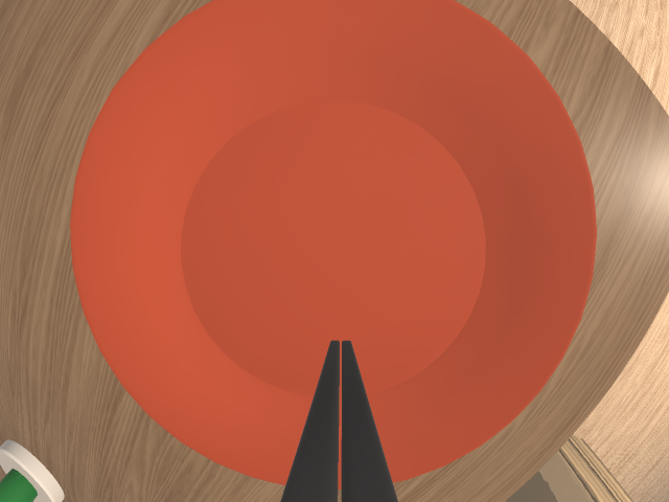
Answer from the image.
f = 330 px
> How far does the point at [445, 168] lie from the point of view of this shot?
about 136 millimetres
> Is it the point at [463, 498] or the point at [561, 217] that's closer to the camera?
the point at [561, 217]
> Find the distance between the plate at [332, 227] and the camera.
about 142 millimetres
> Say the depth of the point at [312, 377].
about 157 millimetres
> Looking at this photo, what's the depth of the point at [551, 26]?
about 123 millimetres
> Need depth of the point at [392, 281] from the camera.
about 147 millimetres
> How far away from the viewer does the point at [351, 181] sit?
about 138 millimetres
